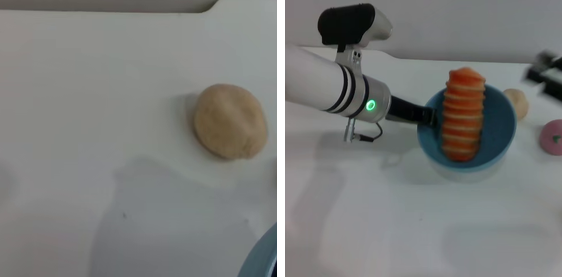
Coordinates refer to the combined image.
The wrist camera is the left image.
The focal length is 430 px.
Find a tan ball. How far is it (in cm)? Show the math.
Location: (230, 121)
Edges: (230, 85), (230, 158)
Apparent size = 158 - 85 = 73 px
Physical size ~ 6.0 cm
Depth = focal length * physical size / apparent size = 430 * 6.0 / 73 = 35.3 cm
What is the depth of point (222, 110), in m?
0.344
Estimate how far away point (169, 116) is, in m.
0.364
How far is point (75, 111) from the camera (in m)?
0.324
